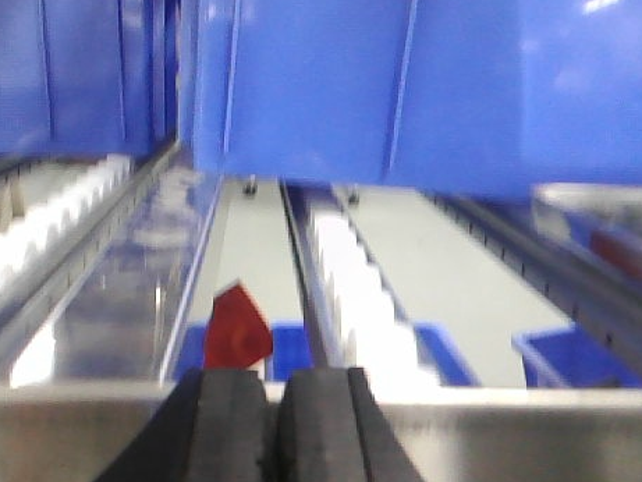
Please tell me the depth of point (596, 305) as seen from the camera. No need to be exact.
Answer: Around 356mm.
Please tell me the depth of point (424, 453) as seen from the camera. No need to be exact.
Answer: Around 157mm.
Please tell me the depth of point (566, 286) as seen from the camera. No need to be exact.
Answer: Around 382mm.
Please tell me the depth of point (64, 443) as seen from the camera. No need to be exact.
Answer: Around 152mm.
